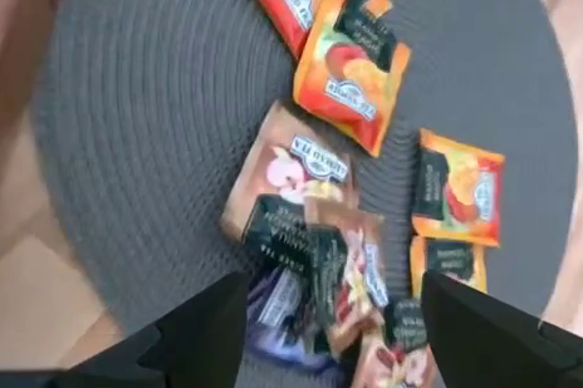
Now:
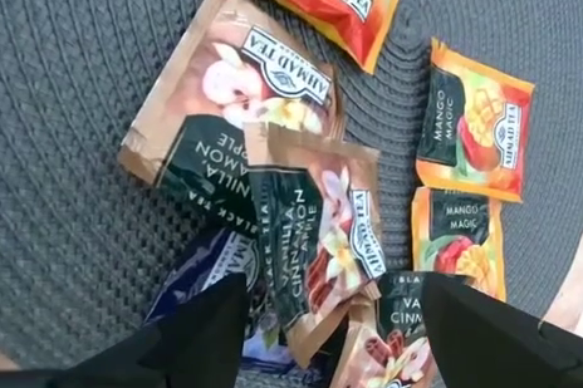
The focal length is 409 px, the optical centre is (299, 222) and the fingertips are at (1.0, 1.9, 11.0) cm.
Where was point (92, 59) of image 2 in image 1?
[196, 158]
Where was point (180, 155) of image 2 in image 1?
[255, 221]
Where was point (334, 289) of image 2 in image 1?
[353, 311]
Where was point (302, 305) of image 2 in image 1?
[333, 320]
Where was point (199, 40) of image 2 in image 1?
[263, 146]
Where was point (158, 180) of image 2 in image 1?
[243, 238]
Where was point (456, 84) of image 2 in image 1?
[441, 159]
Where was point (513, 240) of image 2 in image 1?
[495, 278]
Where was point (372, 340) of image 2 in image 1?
[381, 350]
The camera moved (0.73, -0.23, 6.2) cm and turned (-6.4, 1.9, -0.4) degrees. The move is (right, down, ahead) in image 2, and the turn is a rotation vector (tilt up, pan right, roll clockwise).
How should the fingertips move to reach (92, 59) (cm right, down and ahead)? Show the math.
Same point in image 1: (196, 158)
Lens distortion: small
With the camera's turn undone = (196, 158) rotated by (6.4, -1.9, 0.4) degrees = (179, 109)
Disparity in x = 179 - 92 = 87 px
Pixels from centre = 179 - 299 = -120 px
Depth = (focal length * move right - pixels from centre * move ahead) / disparity = (409 * 0.73 - (-120) * 6.2) / 87 = (298.57 - (-744)) / 87 = 1042.57 / 87 = 12.0 cm
Right of the camera = (x - centre x) * depth / focal length = (92 - 299) * 12.0 / 409 = -6.1 cm
Down from the camera = (y - centre y) * depth / focal length = (59 - 222) * 12.0 / 409 = -4.8 cm
From the fingertips = (right, down, depth) - fingertips = (-6.1, -4.8, 12.0) - (1.0, 1.9, 11.0) = (-7.1, -6.7, 1.0) cm
If I closed now, would that point be between the fingertips? no
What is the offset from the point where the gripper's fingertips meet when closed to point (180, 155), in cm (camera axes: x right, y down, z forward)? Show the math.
Same point in image 1: (255, 221)
Lens distortion: small
With the camera's turn undone = (255, 221) rotated by (6.4, -1.9, 0.4) degrees = (241, 175)
Disparity in x = 241 - 180 = 61 px
Pixels from centre = 241 - 299 = -58 px
Depth = (focal length * move right - pixels from centre * move ahead) / disparity = (409 * 0.73 - (-58) * 6.2) / 61 = (298.57 - (-359.6)) / 61 = 658.17 / 61 = 10.8 cm
Right of the camera = (x - centre x) * depth / focal length = (180 - 299) * 10.8 / 409 = -3.1 cm
Down from the camera = (y - centre y) * depth / focal length = (155 - 222) * 10.8 / 409 = -1.8 cm
From the fingertips = (right, down, depth) - fingertips = (-3.1, -1.8, 10.8) - (1.0, 1.9, 11.0) = (-4.1, -3.7, -0.2) cm
If I closed now, would that point be between the fingertips? no
